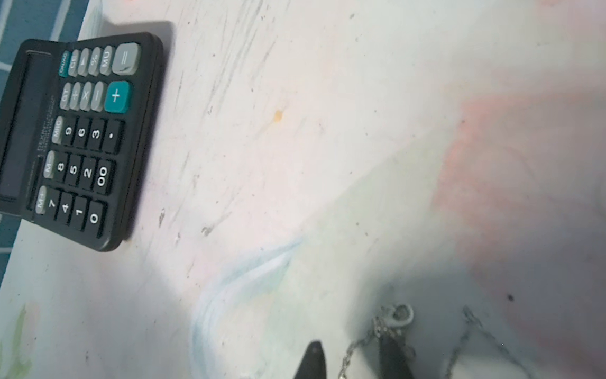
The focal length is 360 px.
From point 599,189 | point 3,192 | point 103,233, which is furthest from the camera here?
point 3,192

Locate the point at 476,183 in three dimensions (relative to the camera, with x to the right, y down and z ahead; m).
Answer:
(0.046, -0.002, 0.090)

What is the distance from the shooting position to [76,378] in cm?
24.5

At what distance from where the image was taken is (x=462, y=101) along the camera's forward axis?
94mm

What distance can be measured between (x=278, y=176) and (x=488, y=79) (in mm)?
82

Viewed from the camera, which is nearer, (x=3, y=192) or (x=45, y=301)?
(x=3, y=192)

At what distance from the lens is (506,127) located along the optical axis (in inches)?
3.37

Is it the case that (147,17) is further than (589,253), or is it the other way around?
(147,17)

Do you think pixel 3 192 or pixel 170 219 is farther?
pixel 3 192

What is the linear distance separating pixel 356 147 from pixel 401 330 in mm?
53

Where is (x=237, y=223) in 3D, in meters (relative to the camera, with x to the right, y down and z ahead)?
(-0.026, 0.013, 0.156)

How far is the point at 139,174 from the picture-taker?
0.221 meters

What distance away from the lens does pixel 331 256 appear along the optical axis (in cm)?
12.0

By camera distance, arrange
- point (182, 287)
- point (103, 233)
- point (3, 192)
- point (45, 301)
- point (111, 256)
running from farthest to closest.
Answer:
point (45, 301)
point (3, 192)
point (111, 256)
point (103, 233)
point (182, 287)

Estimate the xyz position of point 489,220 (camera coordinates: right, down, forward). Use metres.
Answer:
(0.048, 0.007, 0.087)

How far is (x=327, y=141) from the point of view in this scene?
0.415ft

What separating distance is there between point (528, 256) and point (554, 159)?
0.022m

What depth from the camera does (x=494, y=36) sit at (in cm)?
8.9

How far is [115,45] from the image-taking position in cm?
22.8

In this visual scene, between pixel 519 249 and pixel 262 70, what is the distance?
0.392 feet

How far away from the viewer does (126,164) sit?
208mm

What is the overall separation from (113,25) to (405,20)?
10.37 inches

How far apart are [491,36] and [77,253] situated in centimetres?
28.6
